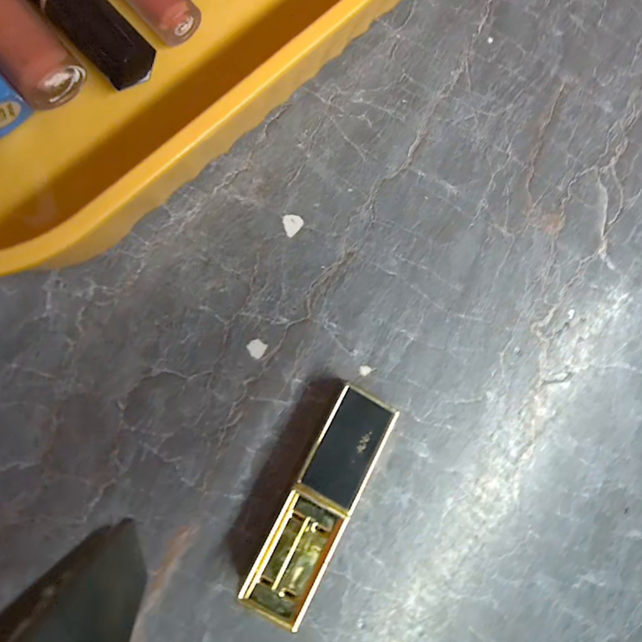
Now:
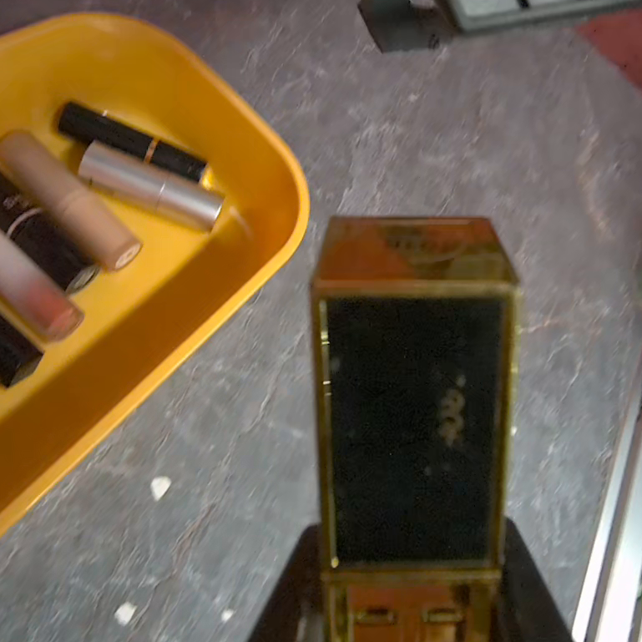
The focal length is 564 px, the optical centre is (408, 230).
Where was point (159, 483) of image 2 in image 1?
[292, 221]
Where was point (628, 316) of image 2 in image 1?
out of view
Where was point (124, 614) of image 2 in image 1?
[256, 349]
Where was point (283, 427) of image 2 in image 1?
[434, 178]
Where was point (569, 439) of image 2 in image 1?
out of view
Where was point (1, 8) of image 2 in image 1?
out of view
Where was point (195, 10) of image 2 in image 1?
out of view
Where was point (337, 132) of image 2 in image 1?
out of view
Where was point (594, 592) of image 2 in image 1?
out of view
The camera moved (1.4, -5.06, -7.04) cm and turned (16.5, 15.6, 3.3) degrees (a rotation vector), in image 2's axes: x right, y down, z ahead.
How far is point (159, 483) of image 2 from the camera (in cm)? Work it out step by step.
Match in image 1: (292, 221)
Lens distortion: small, but non-square pixels can throw off triangulation
Depth ≈ 27.5 cm
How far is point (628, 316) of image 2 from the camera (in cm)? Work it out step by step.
Match in image 1: out of view, so can't triangulate
Depth ≈ 48.0 cm
